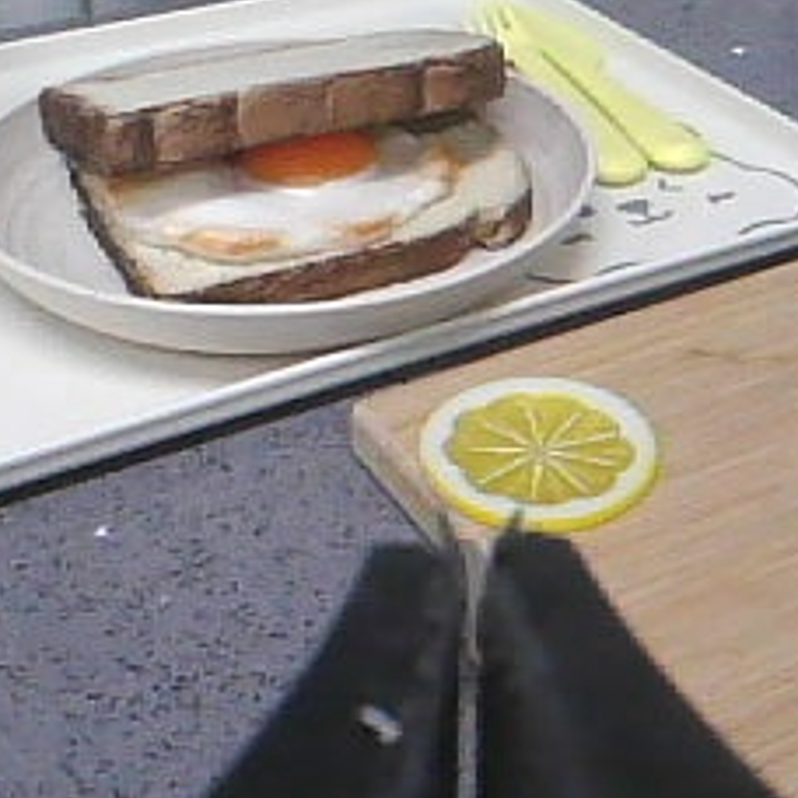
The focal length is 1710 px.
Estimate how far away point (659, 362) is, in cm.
46.4
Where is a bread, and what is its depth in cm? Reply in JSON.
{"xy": [204, 103], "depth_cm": 49.3}
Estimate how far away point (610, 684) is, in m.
0.096
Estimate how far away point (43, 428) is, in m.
0.458
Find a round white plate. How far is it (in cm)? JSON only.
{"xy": [19, 204], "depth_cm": 56.3}
